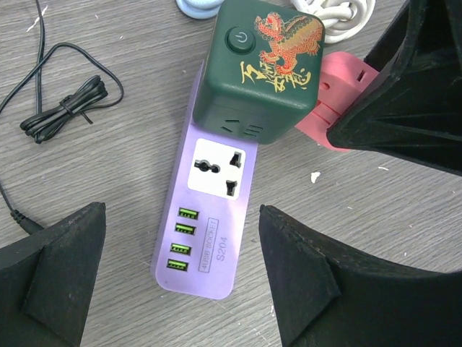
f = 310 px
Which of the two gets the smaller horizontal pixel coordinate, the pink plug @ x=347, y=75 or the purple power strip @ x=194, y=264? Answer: The purple power strip.
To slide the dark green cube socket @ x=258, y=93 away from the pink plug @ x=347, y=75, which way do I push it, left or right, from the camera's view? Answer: Left.
